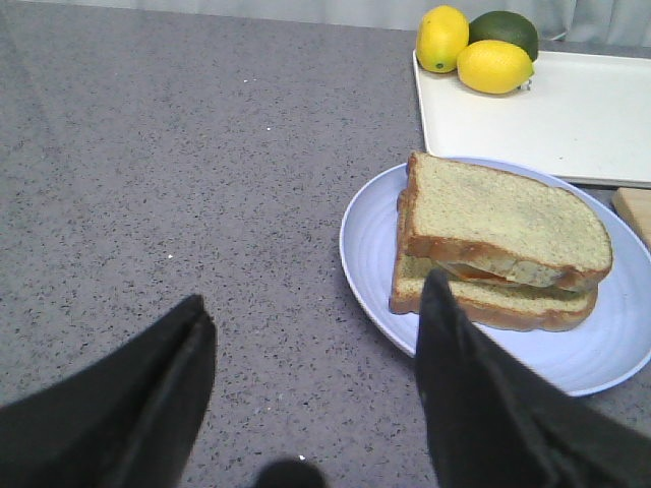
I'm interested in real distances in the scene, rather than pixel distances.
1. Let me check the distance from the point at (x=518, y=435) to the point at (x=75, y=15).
30.9 inches
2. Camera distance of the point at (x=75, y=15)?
27.1 inches
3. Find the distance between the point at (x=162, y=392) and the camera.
3.3 inches
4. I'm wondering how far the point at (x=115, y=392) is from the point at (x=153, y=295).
11.6 inches
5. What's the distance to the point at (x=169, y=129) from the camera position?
19.8 inches
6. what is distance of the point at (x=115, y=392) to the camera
2.9 inches
